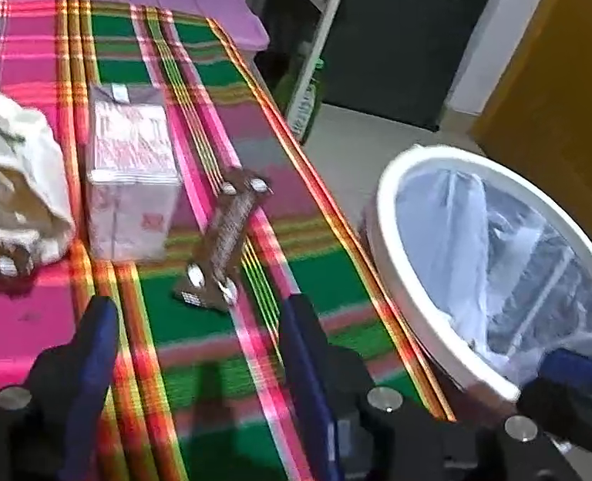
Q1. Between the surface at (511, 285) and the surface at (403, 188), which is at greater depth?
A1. surface at (511, 285)

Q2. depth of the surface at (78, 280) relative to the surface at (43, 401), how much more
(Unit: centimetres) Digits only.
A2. 11.2

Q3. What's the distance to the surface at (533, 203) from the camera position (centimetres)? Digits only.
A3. 39.1

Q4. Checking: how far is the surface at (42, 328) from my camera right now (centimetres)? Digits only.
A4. 16.6

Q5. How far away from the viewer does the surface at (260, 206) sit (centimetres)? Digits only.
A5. 25.6

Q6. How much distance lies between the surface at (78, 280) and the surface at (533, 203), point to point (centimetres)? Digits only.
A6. 37.3

